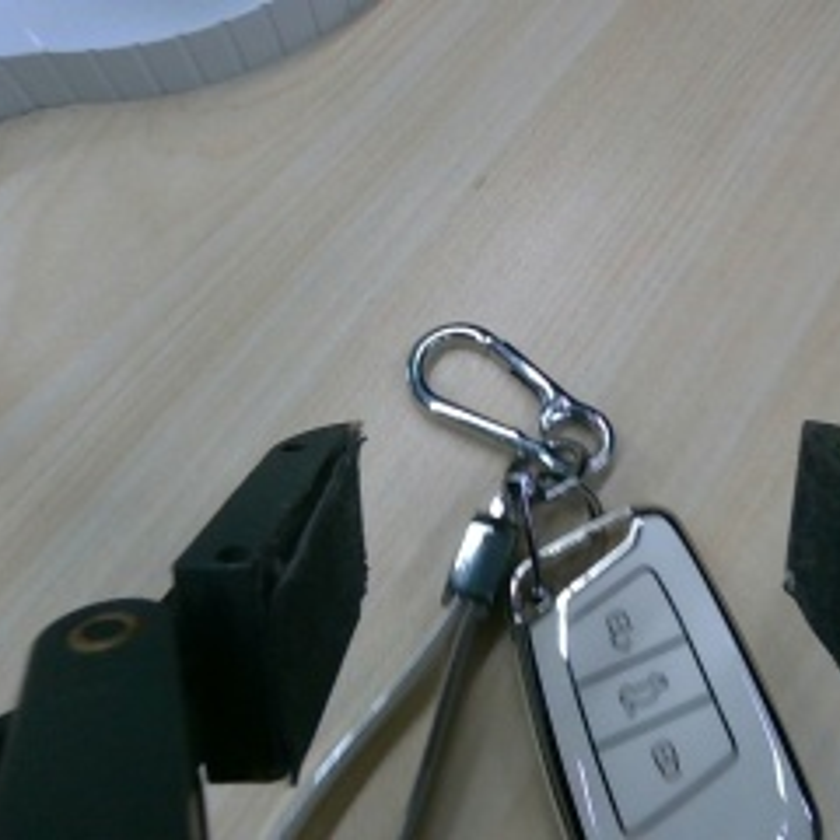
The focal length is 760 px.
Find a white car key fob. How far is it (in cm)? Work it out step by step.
Location: (670, 764)
Edges: (541, 745), (745, 661)
Apparent size = √((745 - 541)² + (745 - 661)²) = 221 px
Physical size ≈ 3.8 cm
Distance = focal length · physical size / apparent size = 760 · 3.8 / 221 = 13.1 cm
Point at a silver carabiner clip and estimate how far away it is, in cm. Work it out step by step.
Location: (565, 460)
Edges: (414, 348), (612, 453)
Apparent size = √((612 - 414)² + (453 - 348)²) = 224 px
Physical size ≈ 4.7 cm
Distance = focal length · physical size / apparent size = 760 · 4.7 / 224 = 15.9 cm
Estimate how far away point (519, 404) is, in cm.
16.0
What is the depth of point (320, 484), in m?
0.087
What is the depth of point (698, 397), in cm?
16.1
